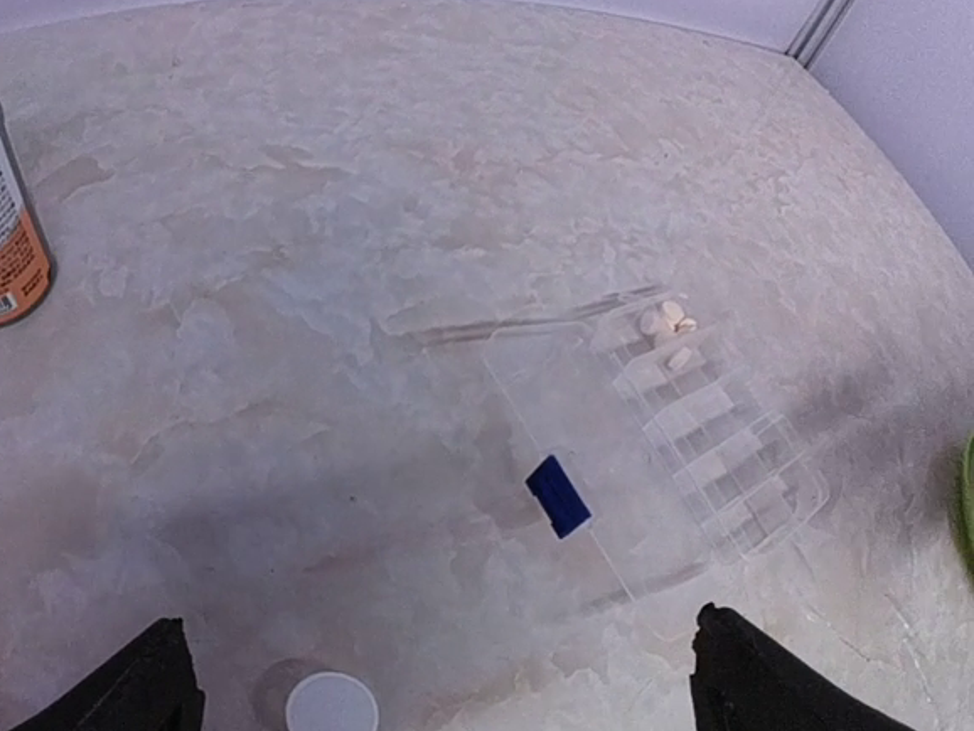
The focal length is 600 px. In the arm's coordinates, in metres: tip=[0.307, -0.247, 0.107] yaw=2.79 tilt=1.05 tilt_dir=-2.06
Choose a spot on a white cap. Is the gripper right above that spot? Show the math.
White cap: at (331, 711)
Going straight down, the gripper lands at: (374, 678)
Gap right in the image: about -0.014 m
Gap up in the image: about -0.013 m
Image right, in the arm's axes = (cos(yaw), sin(yaw)) = (cos(2.79), sin(2.79)) = (-0.939, 0.344)
Image up, in the arm's axes = (-sin(yaw), cos(yaw)) = (-0.344, -0.939)
Move = gap right * image right + gap up * image up = -0.014 * (-0.939, 0.344) + (-0.013) * (-0.344, -0.939) = (0.018, 0.007) m
Target = tip + move = (0.307, -0.247) + (0.018, 0.007) = (0.325, -0.240) m
Distance to move = sqrt(0.018^2 + 0.007^2) = 0.019 m
Lined up (within 0.02 m)? 0.019 < 0.02, so yes
